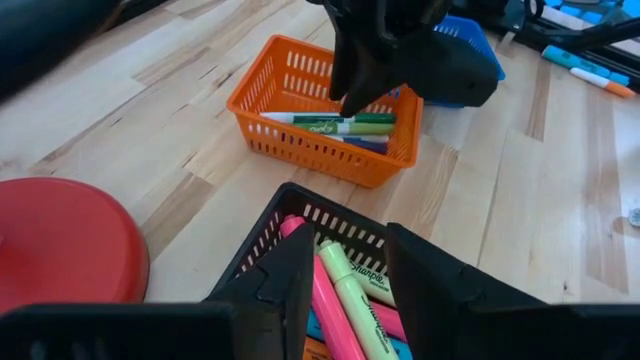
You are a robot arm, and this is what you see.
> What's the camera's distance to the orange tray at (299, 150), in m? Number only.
0.271
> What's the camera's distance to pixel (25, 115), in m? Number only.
0.277
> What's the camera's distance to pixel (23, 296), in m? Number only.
0.180
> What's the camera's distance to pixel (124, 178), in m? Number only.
0.260
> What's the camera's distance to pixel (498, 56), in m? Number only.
0.471
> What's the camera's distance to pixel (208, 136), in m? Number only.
0.299
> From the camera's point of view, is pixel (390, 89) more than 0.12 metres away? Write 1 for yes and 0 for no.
1
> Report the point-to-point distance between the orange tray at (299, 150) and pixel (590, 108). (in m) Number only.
0.426
